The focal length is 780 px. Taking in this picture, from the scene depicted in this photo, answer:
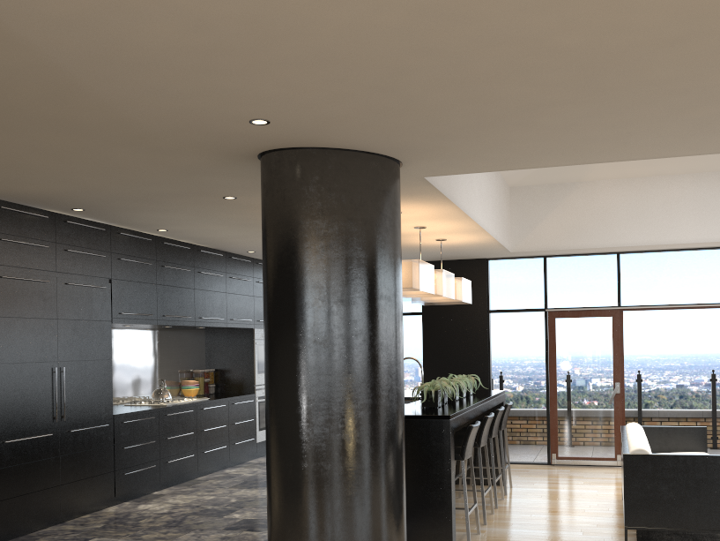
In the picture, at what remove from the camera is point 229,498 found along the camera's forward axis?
7081 mm

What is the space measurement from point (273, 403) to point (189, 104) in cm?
171

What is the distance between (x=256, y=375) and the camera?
970 cm

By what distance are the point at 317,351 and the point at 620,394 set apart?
6.44m

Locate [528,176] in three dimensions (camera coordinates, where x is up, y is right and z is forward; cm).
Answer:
(114, 205, 952)

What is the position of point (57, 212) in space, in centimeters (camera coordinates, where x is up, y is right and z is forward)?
(46, -245, 649)

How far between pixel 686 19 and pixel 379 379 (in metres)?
2.53

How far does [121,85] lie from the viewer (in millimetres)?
3442

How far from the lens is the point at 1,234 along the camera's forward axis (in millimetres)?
5862

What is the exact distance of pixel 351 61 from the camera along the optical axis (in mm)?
3180

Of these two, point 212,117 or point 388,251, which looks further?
point 388,251

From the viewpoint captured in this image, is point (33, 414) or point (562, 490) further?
point (562, 490)

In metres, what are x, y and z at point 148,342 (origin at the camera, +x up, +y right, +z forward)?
(-0.81, -2.36, 8.75)

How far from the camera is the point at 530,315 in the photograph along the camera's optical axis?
1019cm

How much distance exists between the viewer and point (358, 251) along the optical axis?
178 inches

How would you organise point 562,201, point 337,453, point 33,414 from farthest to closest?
point 562,201, point 33,414, point 337,453

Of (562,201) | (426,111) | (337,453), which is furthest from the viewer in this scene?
(562,201)

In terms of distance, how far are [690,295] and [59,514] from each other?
756cm

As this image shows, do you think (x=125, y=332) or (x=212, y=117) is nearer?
(x=212, y=117)

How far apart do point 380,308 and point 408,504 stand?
2011 millimetres

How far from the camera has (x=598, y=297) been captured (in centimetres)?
994

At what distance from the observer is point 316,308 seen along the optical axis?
4426mm

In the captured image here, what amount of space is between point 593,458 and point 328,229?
6.64 meters
